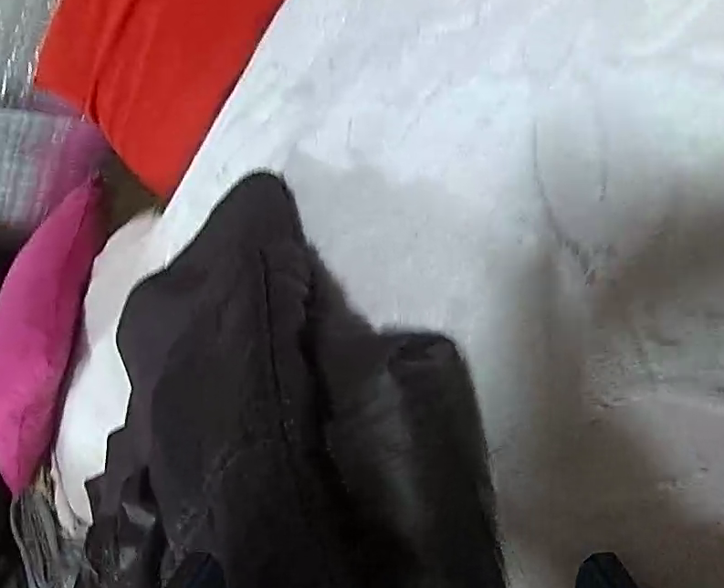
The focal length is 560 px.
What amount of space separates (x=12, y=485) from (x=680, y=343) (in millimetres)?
959

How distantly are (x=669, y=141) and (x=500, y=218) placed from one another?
0.185 ft

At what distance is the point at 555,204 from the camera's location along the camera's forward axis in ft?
0.470

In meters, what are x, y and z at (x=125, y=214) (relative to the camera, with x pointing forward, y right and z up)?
(0.855, -0.383, 0.143)

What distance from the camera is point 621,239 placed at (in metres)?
0.123

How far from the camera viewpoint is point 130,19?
0.610 m

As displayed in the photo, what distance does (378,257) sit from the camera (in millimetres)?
211

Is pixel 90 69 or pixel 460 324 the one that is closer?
pixel 460 324

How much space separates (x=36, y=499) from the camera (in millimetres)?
796

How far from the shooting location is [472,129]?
18.3 cm

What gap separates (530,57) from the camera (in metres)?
0.166

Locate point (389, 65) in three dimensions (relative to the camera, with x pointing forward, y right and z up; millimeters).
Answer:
(248, 11, 108)

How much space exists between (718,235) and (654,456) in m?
0.049

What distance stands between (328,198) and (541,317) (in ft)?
0.480

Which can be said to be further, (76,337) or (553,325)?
(76,337)

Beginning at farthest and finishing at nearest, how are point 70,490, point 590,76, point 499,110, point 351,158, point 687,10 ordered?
point 70,490
point 351,158
point 499,110
point 590,76
point 687,10

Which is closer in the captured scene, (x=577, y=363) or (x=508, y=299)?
(x=577, y=363)

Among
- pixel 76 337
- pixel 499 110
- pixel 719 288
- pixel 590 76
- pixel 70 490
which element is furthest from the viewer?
pixel 70 490

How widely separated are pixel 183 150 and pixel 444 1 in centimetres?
49.7

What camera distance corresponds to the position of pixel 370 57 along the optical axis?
0.882 feet

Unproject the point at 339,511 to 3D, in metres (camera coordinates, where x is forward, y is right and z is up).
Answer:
(0.137, -0.006, -0.056)

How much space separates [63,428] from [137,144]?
409 millimetres

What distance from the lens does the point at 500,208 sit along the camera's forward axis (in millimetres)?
161
